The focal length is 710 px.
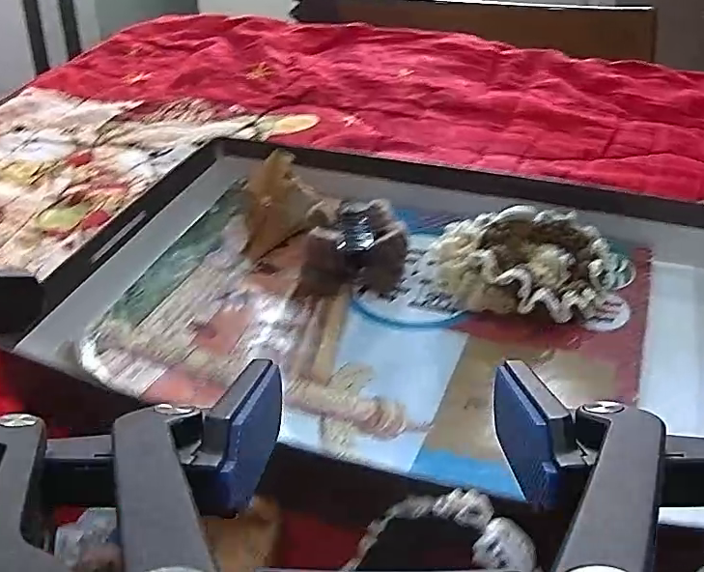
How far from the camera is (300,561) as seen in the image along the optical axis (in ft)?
0.82

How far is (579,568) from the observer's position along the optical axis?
61 millimetres

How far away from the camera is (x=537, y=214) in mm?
370

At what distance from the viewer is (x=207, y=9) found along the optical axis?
2.21 metres

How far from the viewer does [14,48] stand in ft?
7.89

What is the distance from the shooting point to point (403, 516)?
0.765 feet

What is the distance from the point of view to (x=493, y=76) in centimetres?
59.5

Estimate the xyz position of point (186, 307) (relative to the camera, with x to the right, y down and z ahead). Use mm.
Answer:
(-85, 12, 365)

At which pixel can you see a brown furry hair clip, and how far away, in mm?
(355, 245), 357 mm

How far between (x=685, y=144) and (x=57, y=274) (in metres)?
0.43

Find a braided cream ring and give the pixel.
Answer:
(442, 521)

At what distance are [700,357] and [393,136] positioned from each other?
0.29m

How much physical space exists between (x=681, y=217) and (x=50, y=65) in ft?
6.55

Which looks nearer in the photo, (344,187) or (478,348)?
(478,348)

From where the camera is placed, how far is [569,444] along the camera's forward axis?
3.84 inches

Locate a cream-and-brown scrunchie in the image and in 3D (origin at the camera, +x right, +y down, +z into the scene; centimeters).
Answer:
(524, 265), at (8.3, -0.9, 33.9)

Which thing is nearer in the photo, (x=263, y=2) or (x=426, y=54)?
(x=426, y=54)

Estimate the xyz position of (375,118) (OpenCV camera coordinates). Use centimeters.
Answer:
(1.8, -13.0, 54.9)

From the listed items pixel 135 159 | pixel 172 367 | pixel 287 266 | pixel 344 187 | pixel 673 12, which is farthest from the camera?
pixel 673 12

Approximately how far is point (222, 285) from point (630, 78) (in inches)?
16.13

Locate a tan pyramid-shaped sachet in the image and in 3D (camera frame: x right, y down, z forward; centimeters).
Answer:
(273, 197), at (-4.2, -4.7, 38.2)
